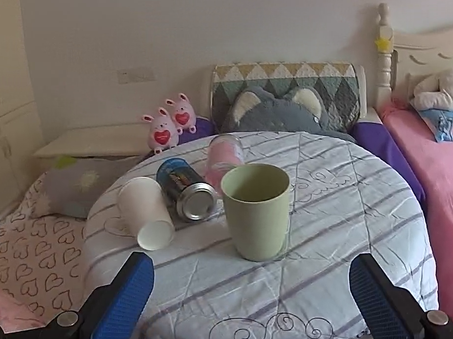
Q: Measure the width of the green cup from the image. (in cm) Leave out the unit.
A: 7.2
Q: Give the depth of the green cup relative to the camera. (in cm) Leave out the unit.
A: 31.8
Q: Tell me the distance from the camera to the striped quilt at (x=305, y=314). (in cm) Leave out the unit.
A: 29.0
Q: Next: overall length of the green cup. (in cm) Leave out the unit.
A: 12.0
